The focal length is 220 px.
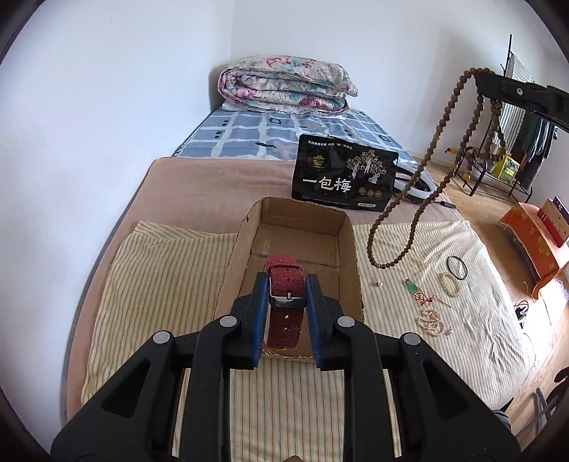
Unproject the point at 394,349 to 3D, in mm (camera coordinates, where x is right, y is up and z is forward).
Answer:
(39, -45, 62)

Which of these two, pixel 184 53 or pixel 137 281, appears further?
pixel 184 53

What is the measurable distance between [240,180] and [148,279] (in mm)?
331

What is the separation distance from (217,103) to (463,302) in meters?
1.43

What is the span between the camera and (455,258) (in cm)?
41.3

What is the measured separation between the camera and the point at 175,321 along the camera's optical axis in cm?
26.3

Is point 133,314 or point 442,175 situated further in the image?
point 442,175

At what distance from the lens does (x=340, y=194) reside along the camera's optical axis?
0.48 metres

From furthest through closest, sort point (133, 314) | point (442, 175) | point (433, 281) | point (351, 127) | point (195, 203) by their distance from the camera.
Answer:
point (442, 175), point (351, 127), point (195, 203), point (433, 281), point (133, 314)

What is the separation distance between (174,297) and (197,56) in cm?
91.2

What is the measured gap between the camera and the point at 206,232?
1.288ft

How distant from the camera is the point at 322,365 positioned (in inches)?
2.50

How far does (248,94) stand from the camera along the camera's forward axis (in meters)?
0.97

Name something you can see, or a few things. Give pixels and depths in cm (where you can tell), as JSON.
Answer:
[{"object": "open brown cardboard box", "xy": [350, 249], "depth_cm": 33.7}, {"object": "red woven-strap watch", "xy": [286, 299], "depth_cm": 10.8}, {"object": "long brown wooden bead strand", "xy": [423, 164]}]

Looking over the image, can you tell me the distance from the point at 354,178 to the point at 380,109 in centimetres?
145.7

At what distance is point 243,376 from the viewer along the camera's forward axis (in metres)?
0.23

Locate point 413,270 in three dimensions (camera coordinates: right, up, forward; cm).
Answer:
(25.7, -9.3, 38.0)

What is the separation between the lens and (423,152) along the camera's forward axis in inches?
68.90
